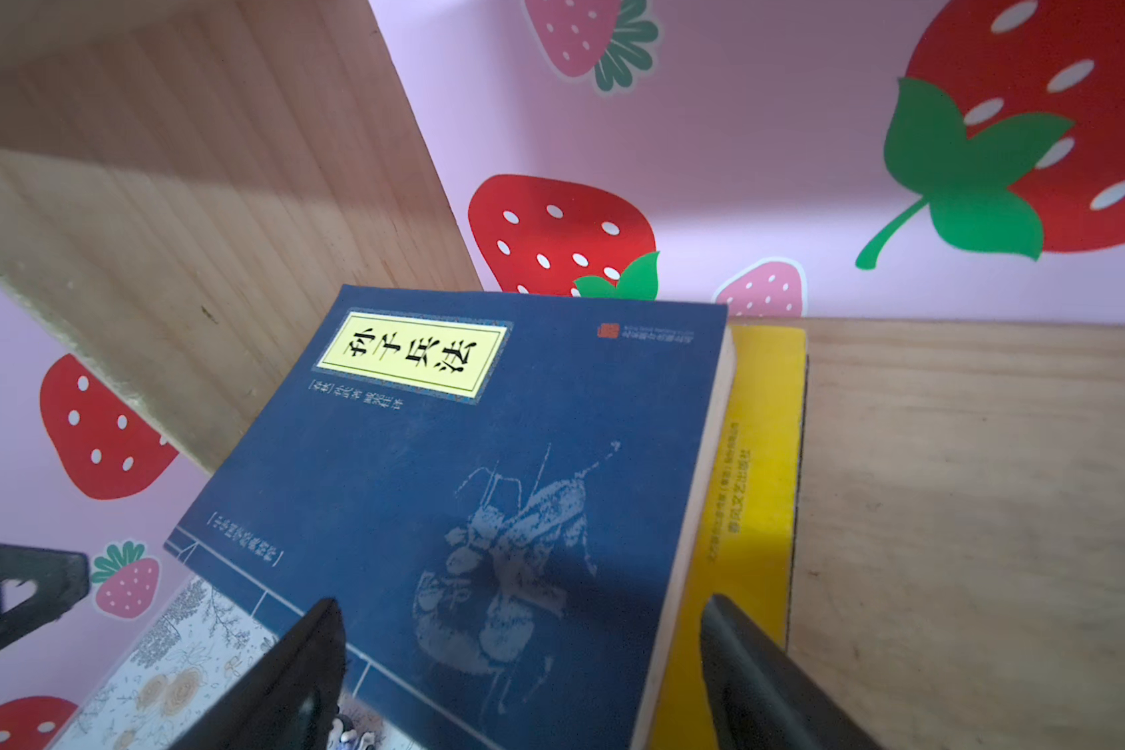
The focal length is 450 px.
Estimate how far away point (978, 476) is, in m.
0.159
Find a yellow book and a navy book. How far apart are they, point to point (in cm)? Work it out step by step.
Yellow book: at (761, 430), depth ≈ 14.3 cm
Navy book: at (478, 464), depth ≈ 14.2 cm
Difference in the image plane ≈ 9.1 cm
Depth difference = 14.3 − 14.2 = 0.1 cm
Straight-line distance = √(difference in the image plane² + depth difference²) = √(9.1² + 0.1²) = 9.1 cm
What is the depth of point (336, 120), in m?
0.224
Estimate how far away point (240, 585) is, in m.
0.148
